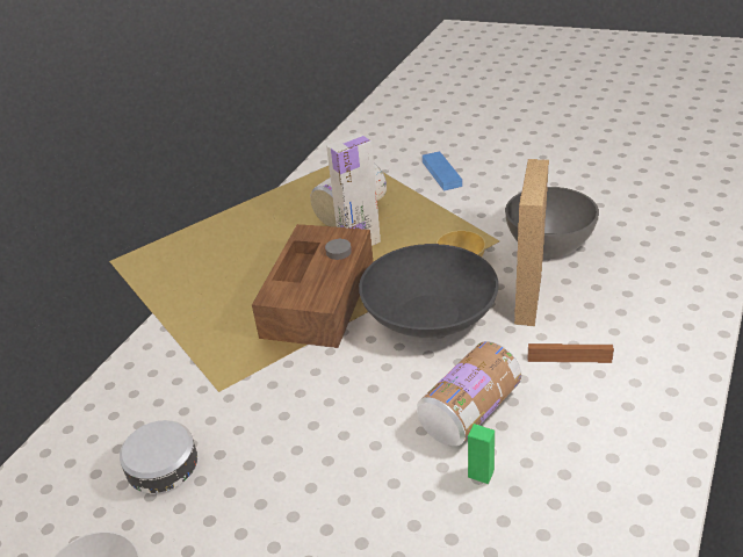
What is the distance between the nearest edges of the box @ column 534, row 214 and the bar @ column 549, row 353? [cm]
5.6

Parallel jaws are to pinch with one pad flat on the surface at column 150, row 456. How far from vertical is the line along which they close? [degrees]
0

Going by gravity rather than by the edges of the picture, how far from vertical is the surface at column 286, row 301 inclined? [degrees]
90

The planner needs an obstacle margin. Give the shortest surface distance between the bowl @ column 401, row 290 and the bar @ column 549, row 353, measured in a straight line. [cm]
6.3

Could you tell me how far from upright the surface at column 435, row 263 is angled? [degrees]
41

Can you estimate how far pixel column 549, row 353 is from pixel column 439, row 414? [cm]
19.2

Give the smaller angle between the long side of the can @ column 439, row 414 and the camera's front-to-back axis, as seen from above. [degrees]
44

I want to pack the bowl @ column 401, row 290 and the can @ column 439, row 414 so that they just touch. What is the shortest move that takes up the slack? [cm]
3.4

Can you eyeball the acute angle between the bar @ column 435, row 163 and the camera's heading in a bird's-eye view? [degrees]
13

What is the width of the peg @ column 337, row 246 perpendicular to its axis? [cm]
3.6

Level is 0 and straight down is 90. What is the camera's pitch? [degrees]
38

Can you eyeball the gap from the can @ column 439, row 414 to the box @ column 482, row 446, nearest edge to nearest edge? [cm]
1.6

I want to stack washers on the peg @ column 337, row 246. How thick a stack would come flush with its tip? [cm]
1.1

